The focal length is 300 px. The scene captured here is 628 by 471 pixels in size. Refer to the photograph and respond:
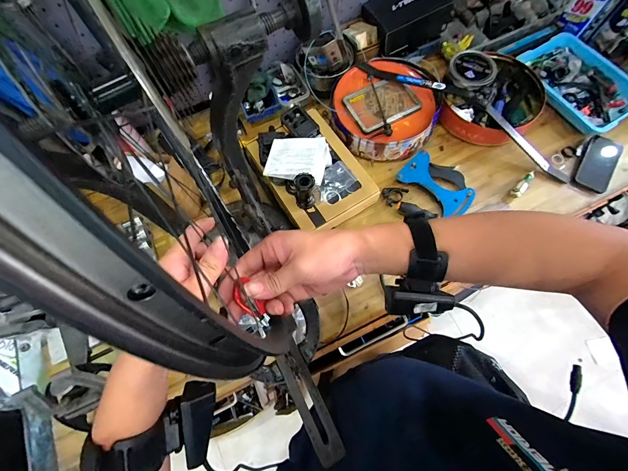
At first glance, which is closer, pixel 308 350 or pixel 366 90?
pixel 308 350

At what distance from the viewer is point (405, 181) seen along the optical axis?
0.799 m

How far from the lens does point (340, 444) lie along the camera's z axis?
304 mm

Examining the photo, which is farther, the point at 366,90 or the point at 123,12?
the point at 366,90

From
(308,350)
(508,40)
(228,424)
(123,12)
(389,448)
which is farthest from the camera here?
(228,424)

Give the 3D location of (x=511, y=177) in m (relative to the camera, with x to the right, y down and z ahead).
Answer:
(0.550, -0.162, 0.832)

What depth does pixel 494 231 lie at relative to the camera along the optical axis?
275mm

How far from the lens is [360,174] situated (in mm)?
753

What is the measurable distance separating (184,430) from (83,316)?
0.239 metres

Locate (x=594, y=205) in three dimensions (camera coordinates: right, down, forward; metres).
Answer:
(0.747, -0.082, 0.794)

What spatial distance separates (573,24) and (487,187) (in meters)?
0.601

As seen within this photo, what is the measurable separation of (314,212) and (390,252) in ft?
1.480

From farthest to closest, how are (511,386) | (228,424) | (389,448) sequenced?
(228,424) > (511,386) > (389,448)

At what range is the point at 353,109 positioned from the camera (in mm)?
797

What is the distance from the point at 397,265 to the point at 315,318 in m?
0.121

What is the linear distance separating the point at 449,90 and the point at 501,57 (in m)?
0.247

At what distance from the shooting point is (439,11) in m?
0.857

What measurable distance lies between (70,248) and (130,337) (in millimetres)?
35

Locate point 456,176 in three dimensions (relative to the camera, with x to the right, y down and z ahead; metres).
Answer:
(0.383, -0.159, 0.800)

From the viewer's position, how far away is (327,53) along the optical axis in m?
0.823

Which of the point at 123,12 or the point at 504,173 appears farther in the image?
the point at 504,173

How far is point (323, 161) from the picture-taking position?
2.338ft

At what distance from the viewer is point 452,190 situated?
2.627ft
